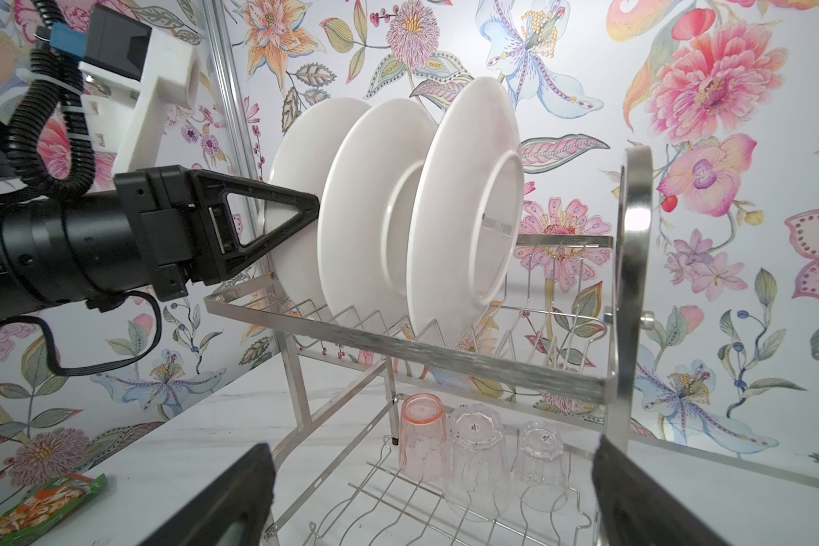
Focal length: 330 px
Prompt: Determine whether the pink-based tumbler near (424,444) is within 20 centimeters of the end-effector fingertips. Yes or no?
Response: no

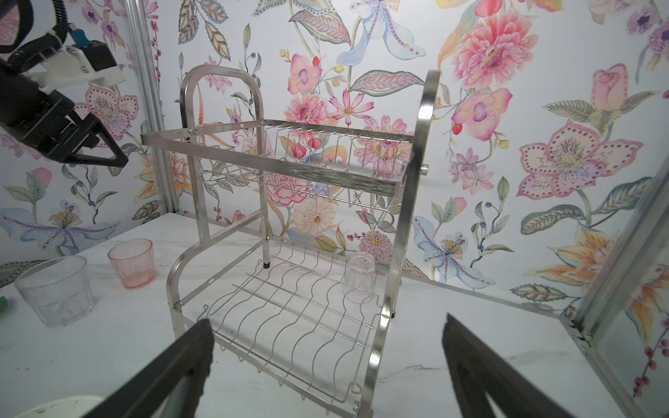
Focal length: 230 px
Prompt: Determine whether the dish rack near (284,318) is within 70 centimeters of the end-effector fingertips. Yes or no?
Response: yes

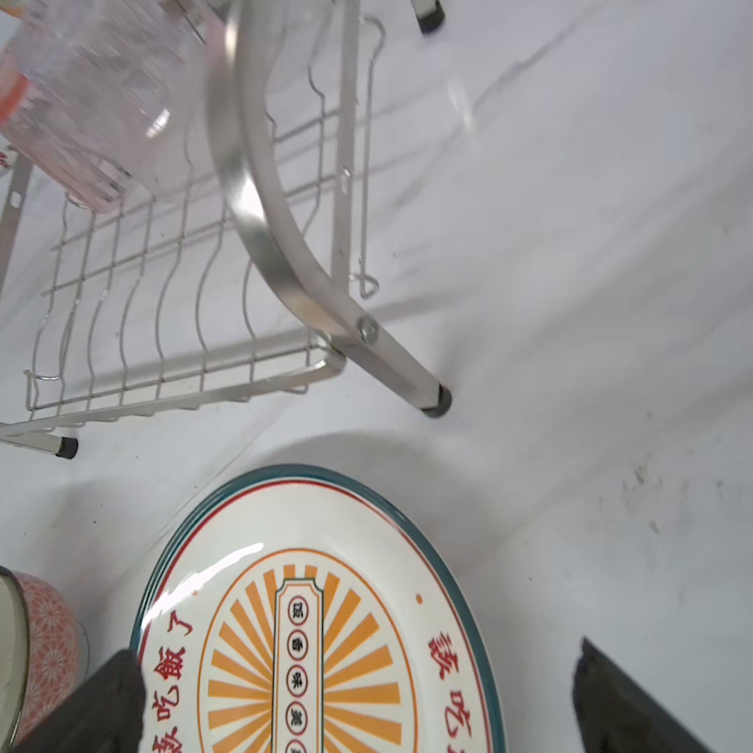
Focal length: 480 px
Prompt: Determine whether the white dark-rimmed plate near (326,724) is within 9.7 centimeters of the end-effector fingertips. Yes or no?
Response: no

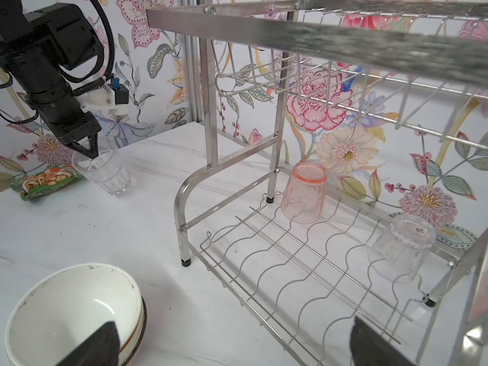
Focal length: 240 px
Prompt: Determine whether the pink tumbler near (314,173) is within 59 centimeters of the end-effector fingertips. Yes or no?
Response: yes

